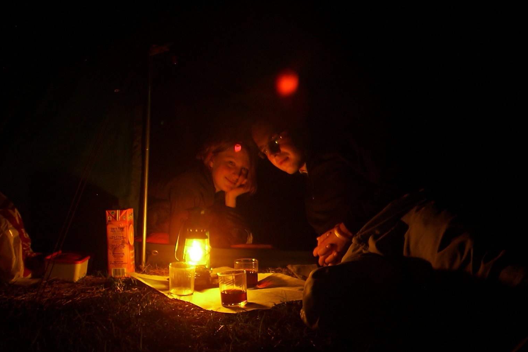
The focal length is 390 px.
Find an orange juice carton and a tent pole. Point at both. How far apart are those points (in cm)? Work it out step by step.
Orange juice carton: at (120, 243), depth ≈ 132.6 cm
Tent pole: at (147, 164), depth ≈ 151.1 cm
Difference in the image plane ≈ 28.8 cm
Depth difference = 151.1 - 132.6 = 18.5 cm
Total distance = √(difference in the image plane² + depth difference²) = √(28.8² + 18.5²) = 34.2 cm
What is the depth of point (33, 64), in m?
1.224
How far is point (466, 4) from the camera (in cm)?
122.0
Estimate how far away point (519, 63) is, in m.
1.163
